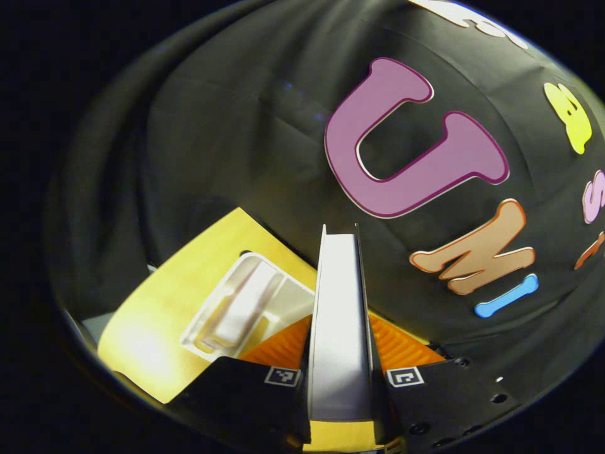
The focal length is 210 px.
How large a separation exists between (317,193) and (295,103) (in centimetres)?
20.9

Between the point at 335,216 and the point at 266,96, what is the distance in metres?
0.32

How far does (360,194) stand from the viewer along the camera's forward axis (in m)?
0.35

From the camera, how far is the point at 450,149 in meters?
0.20

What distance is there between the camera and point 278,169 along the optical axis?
404 millimetres

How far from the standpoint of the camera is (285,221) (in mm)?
481

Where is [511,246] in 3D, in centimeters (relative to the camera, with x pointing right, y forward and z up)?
(46.5, 26.7, -4.9)

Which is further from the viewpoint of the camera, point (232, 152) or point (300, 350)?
point (232, 152)

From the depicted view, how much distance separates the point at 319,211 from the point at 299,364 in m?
0.37

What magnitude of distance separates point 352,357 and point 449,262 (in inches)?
16.92

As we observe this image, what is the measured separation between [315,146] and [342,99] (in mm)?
113

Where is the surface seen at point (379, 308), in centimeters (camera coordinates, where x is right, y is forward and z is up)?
(23.7, 56.6, -29.9)

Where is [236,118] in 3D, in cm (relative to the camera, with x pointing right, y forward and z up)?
(-14.2, 33.2, 24.0)

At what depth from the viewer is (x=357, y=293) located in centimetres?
11.6

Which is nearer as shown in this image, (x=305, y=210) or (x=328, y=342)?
(x=328, y=342)

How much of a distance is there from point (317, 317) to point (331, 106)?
1.160 feet

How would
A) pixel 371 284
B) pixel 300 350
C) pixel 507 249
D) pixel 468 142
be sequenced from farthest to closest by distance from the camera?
pixel 371 284 > pixel 507 249 > pixel 468 142 > pixel 300 350

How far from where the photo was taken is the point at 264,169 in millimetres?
413

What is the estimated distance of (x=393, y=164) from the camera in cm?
28.9

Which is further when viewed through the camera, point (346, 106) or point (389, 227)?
point (389, 227)

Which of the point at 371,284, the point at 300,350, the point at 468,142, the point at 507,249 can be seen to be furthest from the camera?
the point at 371,284

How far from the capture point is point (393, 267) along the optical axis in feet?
1.47

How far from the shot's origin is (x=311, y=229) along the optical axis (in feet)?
1.54
